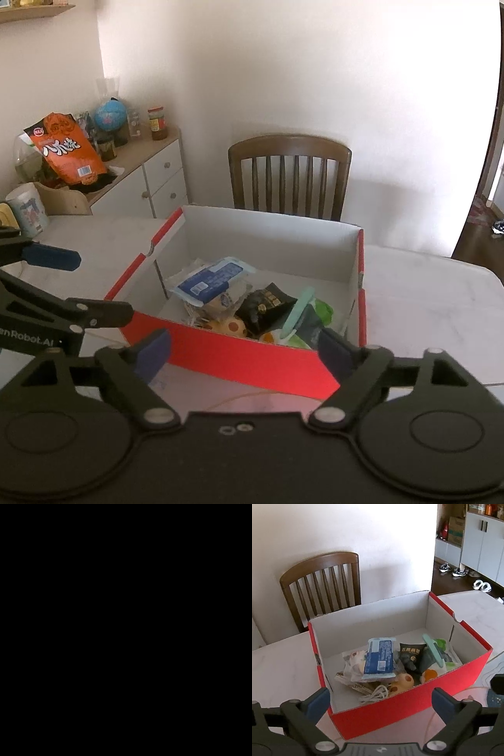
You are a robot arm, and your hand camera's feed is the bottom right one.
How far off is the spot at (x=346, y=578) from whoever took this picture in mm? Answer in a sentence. From where the picture was taken, the spot at (x=346, y=578) is about 1090 mm away.
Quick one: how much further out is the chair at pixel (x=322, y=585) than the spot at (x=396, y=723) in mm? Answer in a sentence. Compared with the spot at (x=396, y=723), the chair at pixel (x=322, y=585) is farther from the lens by 742 mm.
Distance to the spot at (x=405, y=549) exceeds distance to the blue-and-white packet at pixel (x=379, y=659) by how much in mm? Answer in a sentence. With the blue-and-white packet at pixel (x=379, y=659) set to zero depth, the spot at (x=405, y=549) sits at 884 mm.
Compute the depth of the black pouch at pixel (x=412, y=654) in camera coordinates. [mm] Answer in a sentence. The distance between the lens and the black pouch at pixel (x=412, y=654) is 343 mm.
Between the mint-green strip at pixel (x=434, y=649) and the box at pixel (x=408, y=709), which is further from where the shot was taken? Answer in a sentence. Comparing how far the box at pixel (x=408, y=709) and the mint-green strip at pixel (x=434, y=649) are from the camera, the farther is the mint-green strip.
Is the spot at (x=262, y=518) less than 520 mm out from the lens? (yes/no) no
